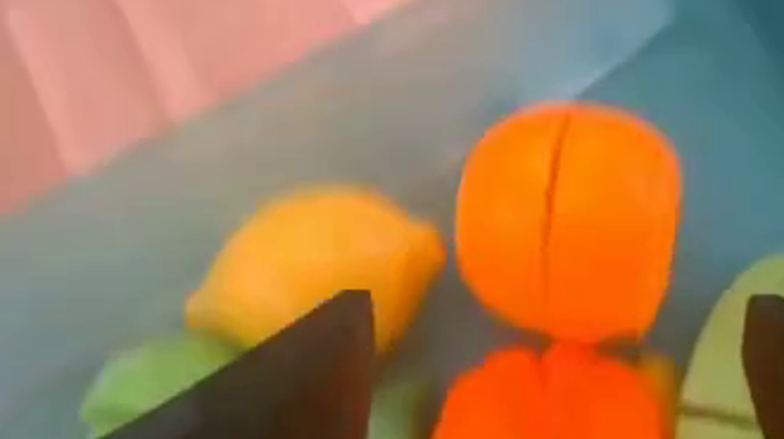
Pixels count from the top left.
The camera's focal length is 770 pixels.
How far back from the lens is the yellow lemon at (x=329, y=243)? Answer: about 6.6 inches
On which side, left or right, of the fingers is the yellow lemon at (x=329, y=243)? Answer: left
